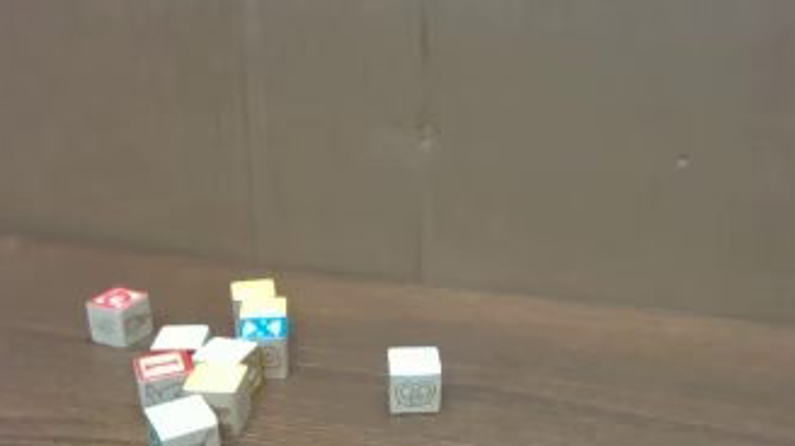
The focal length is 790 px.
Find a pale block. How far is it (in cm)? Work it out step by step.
Pixel: (115, 309)
Opposite edges: (88, 317), (151, 317)
Size in pixels = 151 - 88 = 63 px
Real size ≈ 4.1 cm
Distance from the camera = focal length · real size / size in pixels = 790 · 4.1 / 63 = 51.4 cm
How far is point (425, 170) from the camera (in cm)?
61.1
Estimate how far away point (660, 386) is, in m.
0.507
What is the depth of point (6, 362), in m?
0.517
